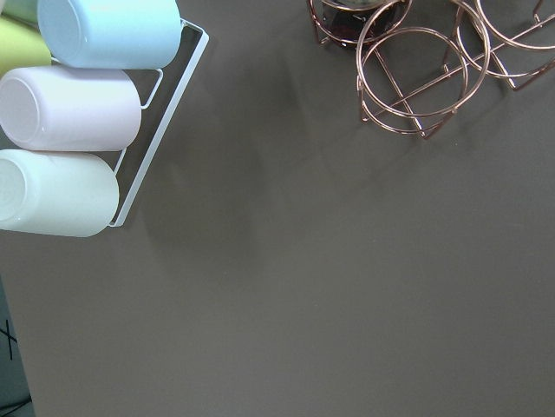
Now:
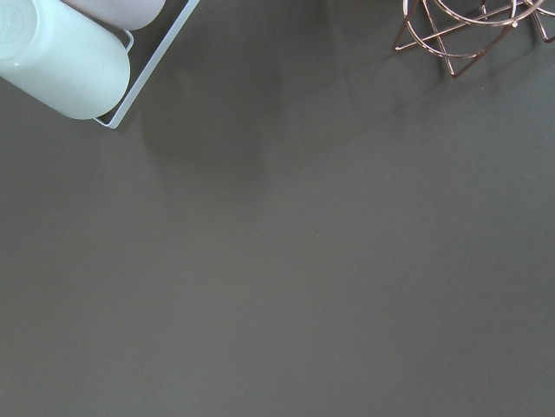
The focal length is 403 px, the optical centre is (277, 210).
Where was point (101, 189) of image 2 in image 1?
[116, 282]
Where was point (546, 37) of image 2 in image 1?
[514, 86]
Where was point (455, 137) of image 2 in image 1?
[436, 196]
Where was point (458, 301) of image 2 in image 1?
[461, 356]
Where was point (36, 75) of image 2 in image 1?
[32, 224]
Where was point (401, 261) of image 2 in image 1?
[399, 322]
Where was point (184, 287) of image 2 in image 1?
[199, 365]
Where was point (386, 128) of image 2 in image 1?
[366, 195]
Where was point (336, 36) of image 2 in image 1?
[307, 115]
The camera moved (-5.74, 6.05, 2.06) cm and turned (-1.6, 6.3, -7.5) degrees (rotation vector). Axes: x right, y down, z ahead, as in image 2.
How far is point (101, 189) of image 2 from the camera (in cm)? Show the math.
In image 1: (116, 282)
Lens distortion: small
Corrected for the turn = (116, 282) rotated by (1.6, -6.3, 7.5) degrees = (55, 248)
Disparity in y = 248 - 189 = 59 px
Pixels from centre = 248 - 210 = 38 px
Depth = (focal length × move down - pixels from centre × move ahead) / disparity = (403 × 6.05 - 38 × 2.06) / 59 = (2438.15 - 78.28) / 59 = 2359.87 / 59 = 40.0 cm
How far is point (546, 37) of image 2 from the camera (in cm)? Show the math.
In image 1: (514, 86)
Lens distortion: small
Corrected for the turn = (514, 86) rotated by (1.6, -6.3, 7.5) degrees = (473, 109)
Disparity in x = 473 - 546 = -73 px
Pixels from centre = 473 - 277 = 196 px
Depth = (focal length × move right - pixels from centre × move ahead) / disparity = (403 × (-5.74) - 196 × 2.06) / (-73) = (-2313.22 - 403.76) / (-73) = -2716.98 / (-73) = 37.2 cm
